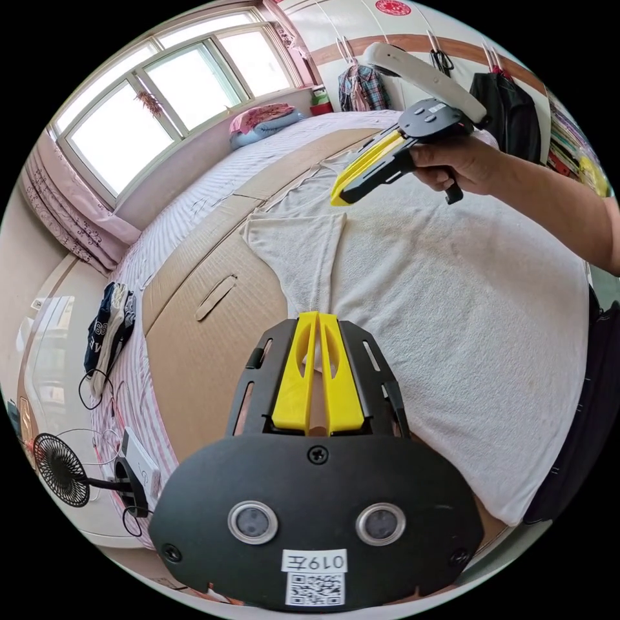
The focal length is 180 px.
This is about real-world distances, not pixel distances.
* **dist the spot at pixel (x=193, y=278) to the spot at pixel (x=414, y=195):** 647 mm.
* **the spot at pixel (x=447, y=379) camera distance:** 182 mm.
* **depth order the spot at pixel (x=193, y=278) vs the spot at pixel (x=414, y=195) - farther:** The spot at pixel (x=193, y=278).
* **depth reading for the spot at pixel (x=442, y=411):** 168 mm.
* **camera range to the spot at pixel (x=431, y=313):** 224 mm.
* **closer to camera (the spot at pixel (x=313, y=166) vs the spot at pixel (x=309, y=254)):** The spot at pixel (x=309, y=254).
